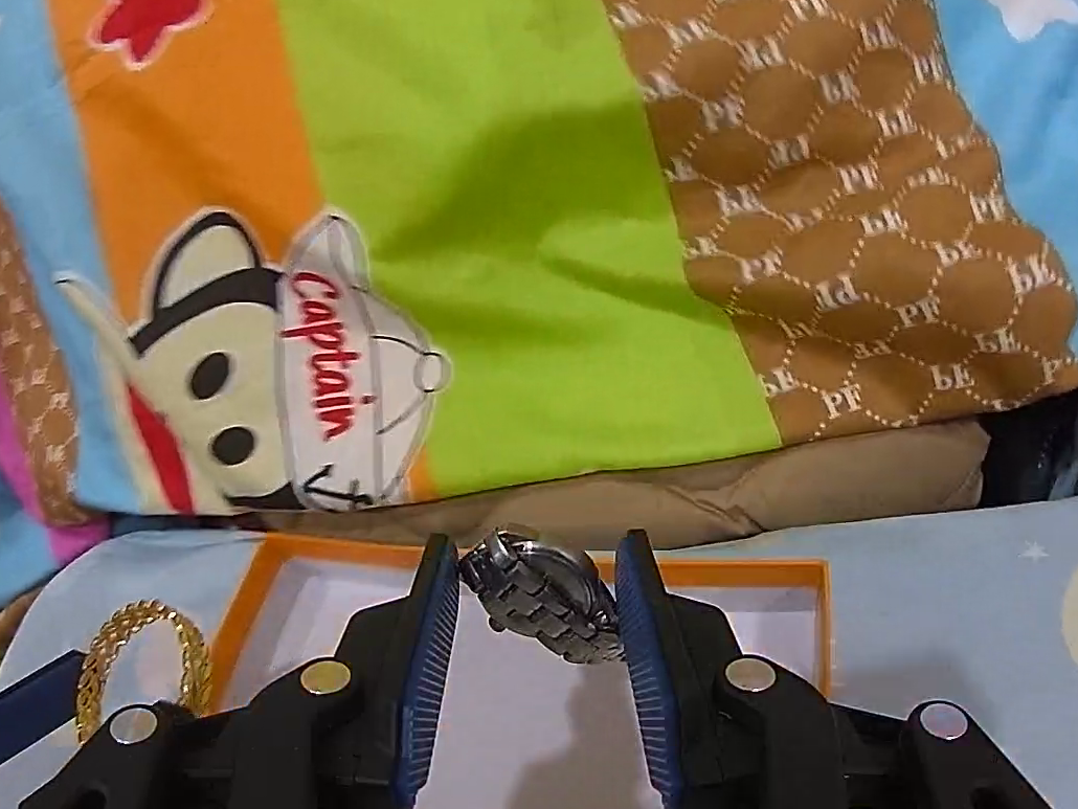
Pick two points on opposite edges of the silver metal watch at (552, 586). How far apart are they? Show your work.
Real span ≈ 1.8 cm
Edge pixels: (530, 638), (568, 551)
Span in pixels = sqrt((568 - 530)^2 + (638 - 551)^2) = 95 px
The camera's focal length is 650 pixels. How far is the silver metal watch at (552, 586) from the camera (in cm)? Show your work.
Distance = focal length * real span / span in pixels = 650 * 1.8 / 95 = 12.3 cm
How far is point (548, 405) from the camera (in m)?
0.286
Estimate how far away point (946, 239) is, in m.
0.198
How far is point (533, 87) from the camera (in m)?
0.239
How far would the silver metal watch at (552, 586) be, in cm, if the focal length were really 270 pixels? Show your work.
Distance = focal length * real span / span in pixels = 270 * 1.8 / 95 = 5.1 cm
